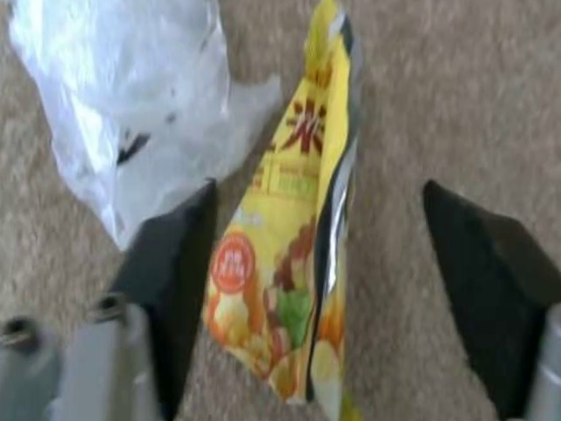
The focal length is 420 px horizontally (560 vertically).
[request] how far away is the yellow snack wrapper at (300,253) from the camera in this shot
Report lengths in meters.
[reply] 0.126 m
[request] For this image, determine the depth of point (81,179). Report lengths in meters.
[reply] 0.134 m
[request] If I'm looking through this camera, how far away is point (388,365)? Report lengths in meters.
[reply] 0.132 m
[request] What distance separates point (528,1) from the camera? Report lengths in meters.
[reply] 0.153 m
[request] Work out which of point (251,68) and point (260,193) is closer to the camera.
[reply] Point (260,193)
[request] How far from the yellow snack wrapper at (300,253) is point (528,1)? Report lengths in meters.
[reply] 0.113 m
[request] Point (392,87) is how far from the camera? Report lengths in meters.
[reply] 0.152 m
